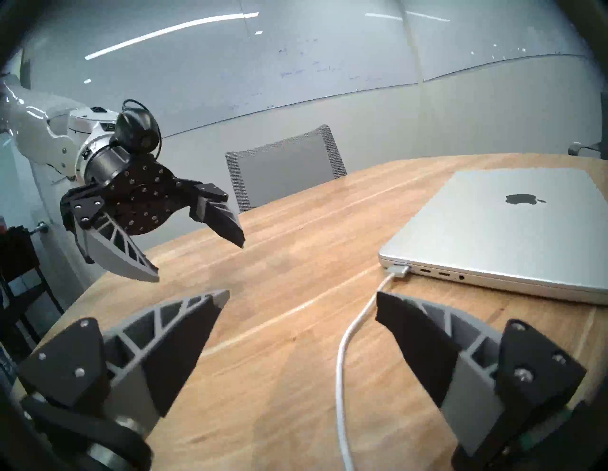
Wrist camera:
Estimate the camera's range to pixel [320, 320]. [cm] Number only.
17.5
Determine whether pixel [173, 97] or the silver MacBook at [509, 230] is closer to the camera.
silver MacBook at [509, 230]
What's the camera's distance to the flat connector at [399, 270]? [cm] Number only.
18.4
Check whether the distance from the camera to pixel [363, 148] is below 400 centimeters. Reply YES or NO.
YES.
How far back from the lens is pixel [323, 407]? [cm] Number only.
11.1
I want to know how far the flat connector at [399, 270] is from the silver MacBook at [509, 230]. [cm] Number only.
10.8
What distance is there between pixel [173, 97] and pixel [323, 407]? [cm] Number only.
194.8
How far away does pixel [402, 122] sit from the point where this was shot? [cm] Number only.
223.1
